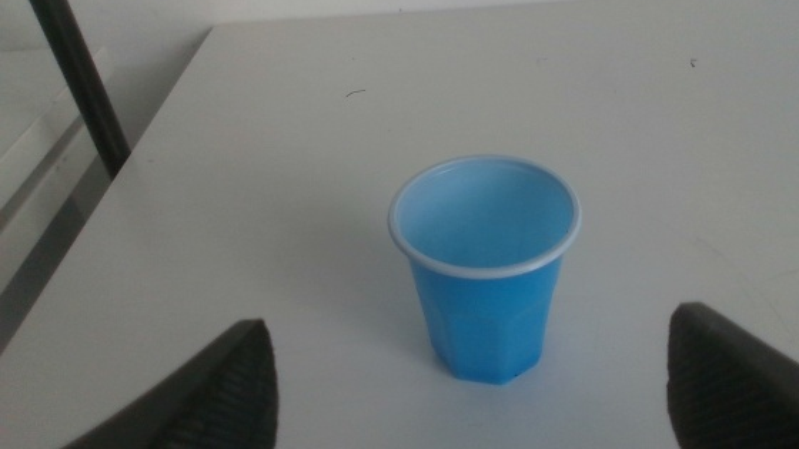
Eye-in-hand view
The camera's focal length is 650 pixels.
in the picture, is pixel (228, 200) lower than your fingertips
no
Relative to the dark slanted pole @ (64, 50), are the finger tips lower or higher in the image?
lower
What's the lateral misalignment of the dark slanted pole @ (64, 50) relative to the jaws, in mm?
left by 246
